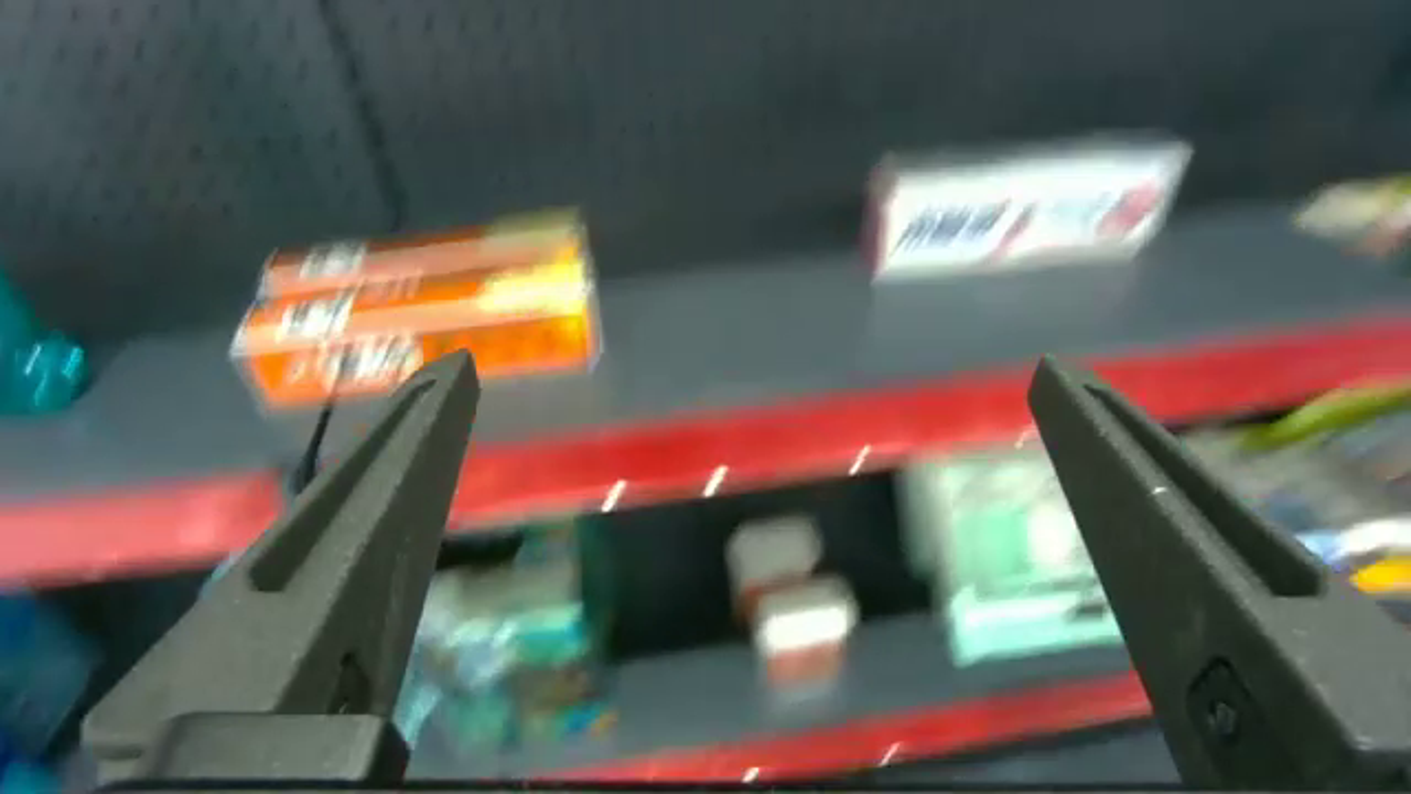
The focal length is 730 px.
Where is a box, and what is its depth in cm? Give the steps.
Location: (437, 298)
Endpoints: (234, 338), (591, 293)
Span in the image = sqrt((591 - 234)^2 + (338 - 293)^2) = 360 px
Real span ≈ 18.6 cm
Distance from the camera = focal length * real span / span in the image = 730 * 18.6 / 360 = 37.7 cm
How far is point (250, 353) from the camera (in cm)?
37.9
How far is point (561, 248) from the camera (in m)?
0.43
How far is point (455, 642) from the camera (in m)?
0.54
